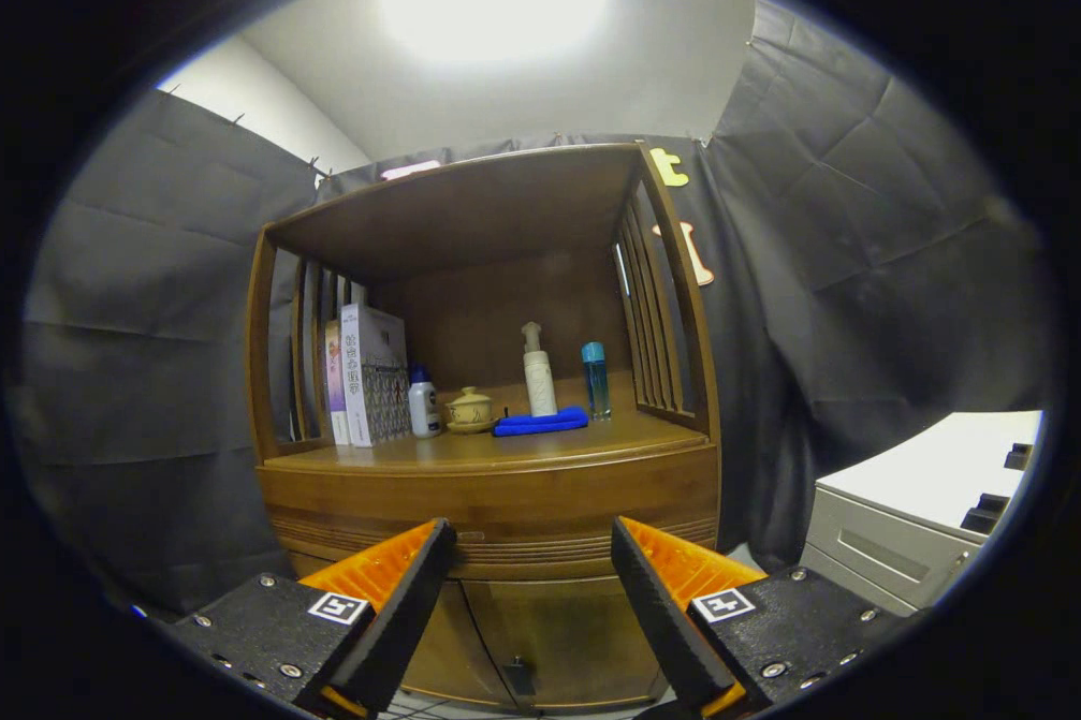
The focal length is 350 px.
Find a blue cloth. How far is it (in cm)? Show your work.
Location: (569, 417)
Edge pixels: (495, 427), (588, 415)
Size in pixels = √((588 - 495)² + (427 - 415)²) = 94 px
Real size ≈ 14.4 cm
Depth = focal length · real size / size in pixels = 350 · 14.4 / 94 = 53.6 cm
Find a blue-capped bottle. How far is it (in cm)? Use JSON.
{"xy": [593, 353], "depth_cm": 62.0}
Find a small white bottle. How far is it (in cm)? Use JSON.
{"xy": [426, 428], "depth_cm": 56.7}
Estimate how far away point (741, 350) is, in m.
1.057
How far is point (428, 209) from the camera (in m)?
0.456
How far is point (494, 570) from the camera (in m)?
0.298
